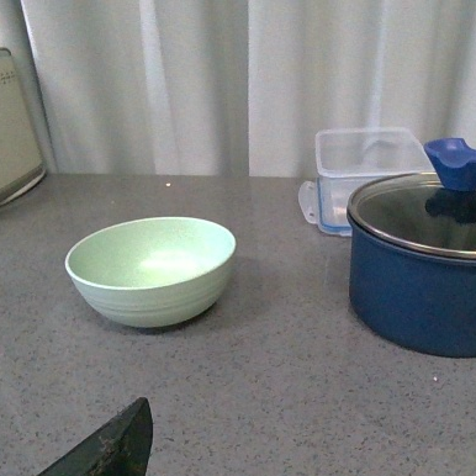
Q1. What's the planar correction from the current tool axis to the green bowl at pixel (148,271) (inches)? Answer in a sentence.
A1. In gripper coordinates, pointing the fingers straight at the green bowl at pixel (148,271) calls for a shift of 5.9 in left and 5.1 in down.

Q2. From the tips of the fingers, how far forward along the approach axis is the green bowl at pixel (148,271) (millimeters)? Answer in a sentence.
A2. Counting only the direction the gripper points, the green bowl at pixel (148,271) is ahead of the jaw tips by 324 mm.

